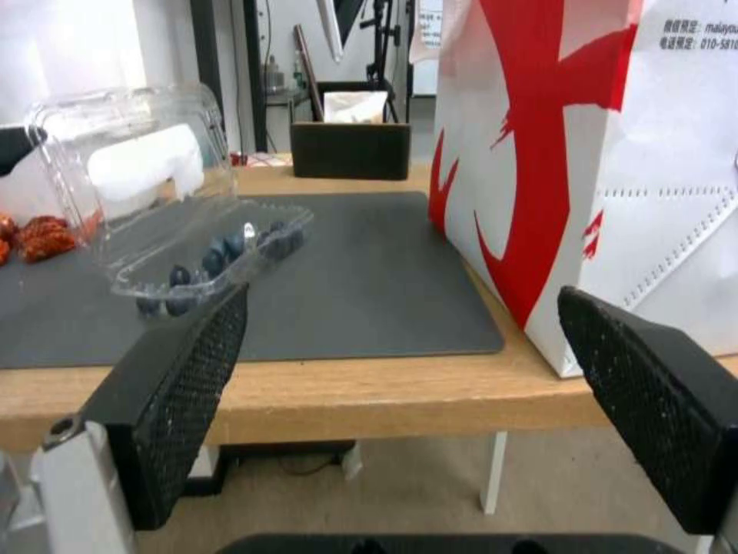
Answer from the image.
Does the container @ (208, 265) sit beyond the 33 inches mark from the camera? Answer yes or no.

No

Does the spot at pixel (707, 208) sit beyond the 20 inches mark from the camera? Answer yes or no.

No

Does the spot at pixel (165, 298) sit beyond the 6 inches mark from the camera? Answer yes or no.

Yes

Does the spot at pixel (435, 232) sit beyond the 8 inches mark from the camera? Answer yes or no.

Yes

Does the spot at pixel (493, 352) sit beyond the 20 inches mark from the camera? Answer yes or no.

No

